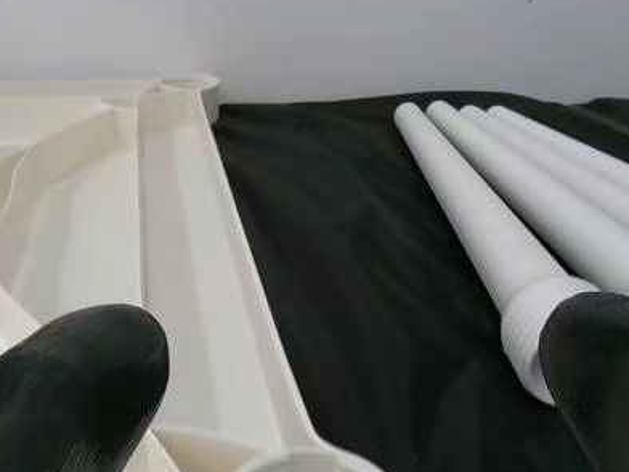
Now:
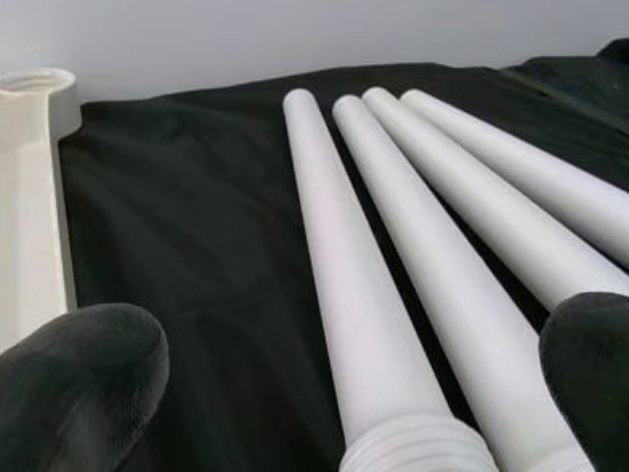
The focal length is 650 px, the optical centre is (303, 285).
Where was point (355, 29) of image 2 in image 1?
[446, 61]
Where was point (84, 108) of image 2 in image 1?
[221, 107]
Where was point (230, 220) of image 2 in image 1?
[345, 185]
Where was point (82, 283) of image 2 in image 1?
[244, 215]
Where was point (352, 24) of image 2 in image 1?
[443, 57]
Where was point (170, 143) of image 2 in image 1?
[293, 135]
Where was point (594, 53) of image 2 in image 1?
out of view
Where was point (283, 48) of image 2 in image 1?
[384, 73]
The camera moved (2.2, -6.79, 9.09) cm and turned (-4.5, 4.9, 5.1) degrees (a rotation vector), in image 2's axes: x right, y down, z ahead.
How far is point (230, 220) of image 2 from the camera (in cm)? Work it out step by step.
Same point in image 1: (345, 185)
Lens distortion: small
With the camera's turn undone = (345, 185) rotated by (4.5, -4.9, -5.1) degrees = (278, 131)
Disparity in y = 131 - 220 = -89 px
Pixels from centre = 131 - 285 = -154 px
Depth = (focal length * move down - pixels from centre * move ahead) / disparity = (650 * (-6.79) - (-154) * 9.09) / (-89) = (-4413.5 - (-1399.86)) / (-89) = -3013.64 / (-89) = 33.9 cm
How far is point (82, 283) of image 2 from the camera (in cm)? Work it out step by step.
Same point in image 1: (244, 215)
Lens distortion: small
With the camera's turn undone = (244, 215) rotated by (4.5, -4.9, -5.1) degrees = (178, 170)
Disparity in y = 170 - 283 = -113 px
Pixels from centre = 170 - 285 = -115 px
Depth = (focal length * move down - pixels from centre * move ahead) / disparity = (650 * (-6.79) - (-115) * 9.09) / (-113) = (-4413.5 - (-1045.35)) / (-113) = -3368.15 / (-113) = 29.8 cm
